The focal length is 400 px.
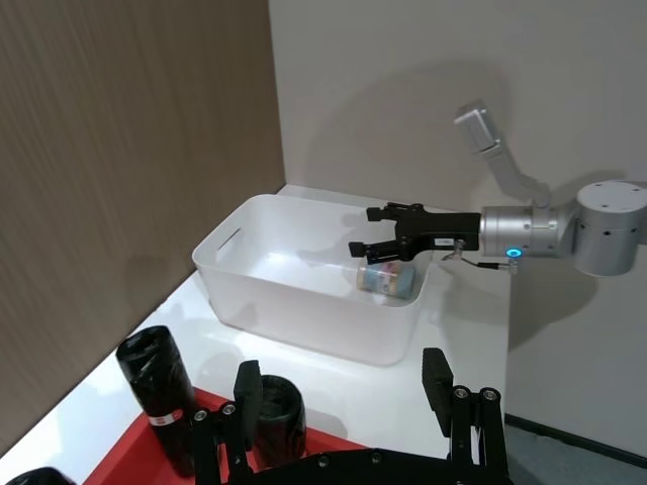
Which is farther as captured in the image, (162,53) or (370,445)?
(162,53)

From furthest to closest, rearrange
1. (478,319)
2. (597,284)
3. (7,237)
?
1. (597,284)
2. (478,319)
3. (7,237)

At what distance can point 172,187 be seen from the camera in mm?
592

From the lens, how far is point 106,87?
45.9 cm

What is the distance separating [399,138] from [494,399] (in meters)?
0.675

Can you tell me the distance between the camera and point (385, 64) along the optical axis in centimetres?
70.9

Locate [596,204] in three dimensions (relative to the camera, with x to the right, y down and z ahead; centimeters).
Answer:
(25.8, -3.1, 37.5)

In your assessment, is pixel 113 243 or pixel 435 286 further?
pixel 435 286

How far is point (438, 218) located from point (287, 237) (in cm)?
29.0

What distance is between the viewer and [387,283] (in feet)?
2.043

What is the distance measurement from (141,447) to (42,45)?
399 mm

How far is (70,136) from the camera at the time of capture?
1.413 feet

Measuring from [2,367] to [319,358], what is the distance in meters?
0.346

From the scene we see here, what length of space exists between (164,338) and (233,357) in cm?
19.9

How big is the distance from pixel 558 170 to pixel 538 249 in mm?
345

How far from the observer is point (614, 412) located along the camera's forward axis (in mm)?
908

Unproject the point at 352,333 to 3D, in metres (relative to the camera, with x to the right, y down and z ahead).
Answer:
(0.032, 0.115, 0.473)

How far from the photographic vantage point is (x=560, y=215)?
0.408m

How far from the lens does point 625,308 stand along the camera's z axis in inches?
30.16

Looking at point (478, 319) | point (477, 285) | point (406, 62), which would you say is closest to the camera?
point (478, 319)

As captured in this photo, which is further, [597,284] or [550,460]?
[550,460]

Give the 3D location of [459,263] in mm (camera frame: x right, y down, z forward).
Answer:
(226, 44, 671)

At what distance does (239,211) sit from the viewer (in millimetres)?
613
